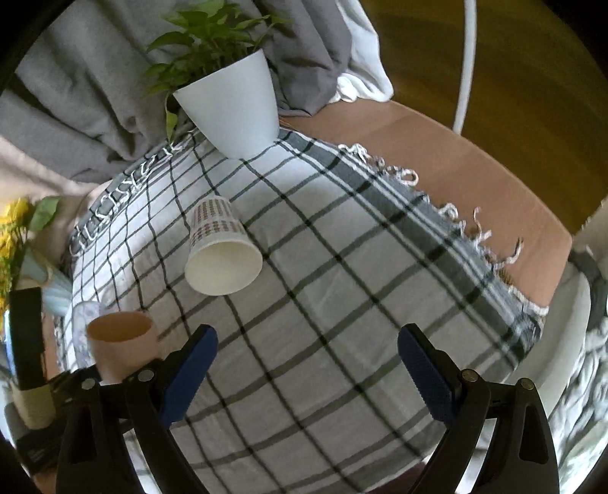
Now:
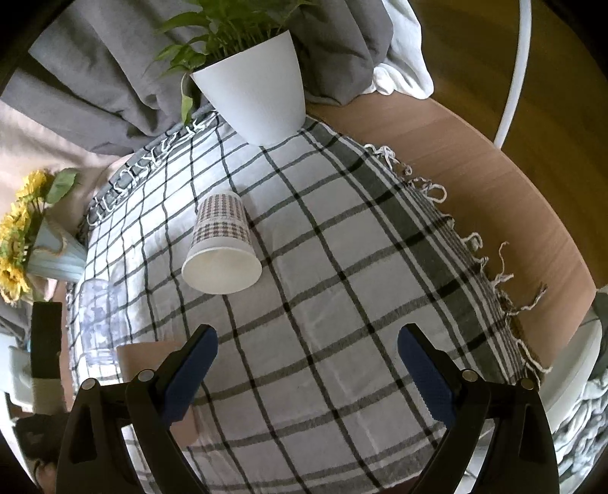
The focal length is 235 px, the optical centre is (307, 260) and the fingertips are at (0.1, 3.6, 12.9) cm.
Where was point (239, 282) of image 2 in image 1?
[241, 277]
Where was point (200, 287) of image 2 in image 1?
[203, 288]
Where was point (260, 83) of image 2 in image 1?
[239, 98]
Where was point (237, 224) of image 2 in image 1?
[234, 221]
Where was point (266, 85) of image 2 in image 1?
[244, 100]
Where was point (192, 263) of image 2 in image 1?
[194, 262]
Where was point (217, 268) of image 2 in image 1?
[220, 264]
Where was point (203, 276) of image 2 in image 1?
[205, 276]
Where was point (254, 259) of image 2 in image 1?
[255, 250]
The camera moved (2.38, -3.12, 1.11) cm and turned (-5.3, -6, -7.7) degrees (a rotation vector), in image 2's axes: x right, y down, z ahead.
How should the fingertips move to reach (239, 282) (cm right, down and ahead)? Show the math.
Match in image 1: (241, 277)
Lens distortion: small
With the camera's turn undone = (241, 277) rotated by (5.3, 6, 7.7) degrees = (267, 248)
Parallax in y = 248 − 282 = -34 px
Pixels from centre = 248 − 260 = -12 px
Depth = (focal length × move down − pixels from centre × move ahead) / parallax = (235 × (-3.12) − (-12) × 1.11) / (-34) = (-733.2 − (-13.32)) / (-34) = -719.88 / (-34) = 21.2 cm
Right of the camera ≈ -6.3 cm
Down from the camera ≈ 2.0 cm
From the fingertips = (right, down, depth) − fingertips = (-6.3, 2.0, 21.2) − (0.1, 3.6, 12.9) = (-6.4, -1.6, 8.3) cm
If I closed now, would that point be between the fingertips? no
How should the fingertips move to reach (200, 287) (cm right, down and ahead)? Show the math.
Match in image 1: (203, 288)
Lens distortion: small
With the camera's turn undone = (203, 288) rotated by (5.3, 6, 7.7) degrees = (230, 254)
Parallax in y = 254 − 287 = -33 px
Pixels from centre = 254 − 260 = -6 px
Depth = (focal length × move down − pixels from centre × move ahead) / parallax = (235 × (-3.12) − (-6) × 1.11) / (-33) = (-733.2 − (-6.66)) / (-33) = -726.54 / (-33) = 22.0 cm
Right of the camera ≈ -10.9 cm
Down from the camera ≈ 2.7 cm
From the fingertips = (right, down, depth) − fingertips = (-10.9, 2.7, 22.0) − (0.1, 3.6, 12.9) = (-11.0, -0.9, 9.1) cm
If I closed now, would that point be between the fingertips? no
